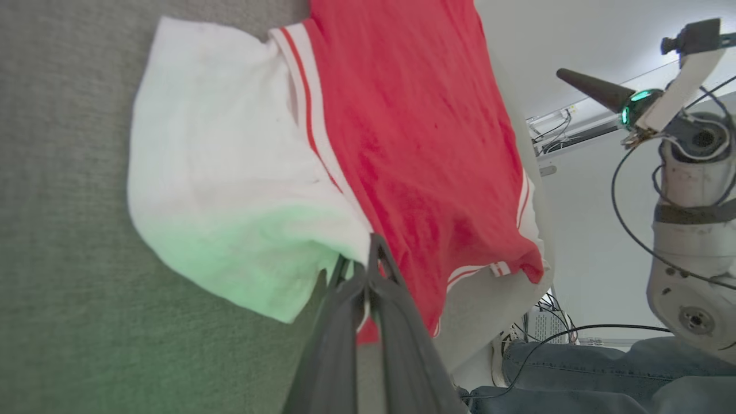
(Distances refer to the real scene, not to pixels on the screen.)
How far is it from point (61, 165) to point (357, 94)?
0.138m

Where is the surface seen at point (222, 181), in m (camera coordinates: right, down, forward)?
(-0.056, -0.007, 0.111)

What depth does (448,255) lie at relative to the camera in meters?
0.211

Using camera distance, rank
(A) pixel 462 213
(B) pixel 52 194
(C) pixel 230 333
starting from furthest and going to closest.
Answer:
1. (A) pixel 462 213
2. (C) pixel 230 333
3. (B) pixel 52 194

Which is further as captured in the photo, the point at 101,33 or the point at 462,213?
the point at 462,213

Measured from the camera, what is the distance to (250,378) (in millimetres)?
118

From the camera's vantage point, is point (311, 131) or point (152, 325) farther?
point (311, 131)

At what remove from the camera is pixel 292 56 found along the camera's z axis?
0.473 ft

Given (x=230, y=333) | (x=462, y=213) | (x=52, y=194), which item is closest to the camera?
(x=52, y=194)

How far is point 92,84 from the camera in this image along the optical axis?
0.091m

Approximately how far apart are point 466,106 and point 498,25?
591 mm

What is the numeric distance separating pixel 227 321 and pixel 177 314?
1.9cm

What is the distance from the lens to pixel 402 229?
178 mm

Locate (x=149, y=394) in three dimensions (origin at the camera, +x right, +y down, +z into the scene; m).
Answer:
(-0.076, 0.068, 0.094)

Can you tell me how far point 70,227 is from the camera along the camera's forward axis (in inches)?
3.32

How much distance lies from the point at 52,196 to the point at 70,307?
3.5 cm

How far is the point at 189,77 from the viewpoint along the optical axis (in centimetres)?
10.8

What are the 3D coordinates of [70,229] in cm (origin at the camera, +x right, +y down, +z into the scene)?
(-9.3, 0.9, 8.4)

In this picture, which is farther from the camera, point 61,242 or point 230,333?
point 230,333

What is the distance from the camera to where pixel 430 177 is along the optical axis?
209 mm

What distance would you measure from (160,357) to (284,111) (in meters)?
0.112

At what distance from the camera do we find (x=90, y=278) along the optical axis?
8.7 cm
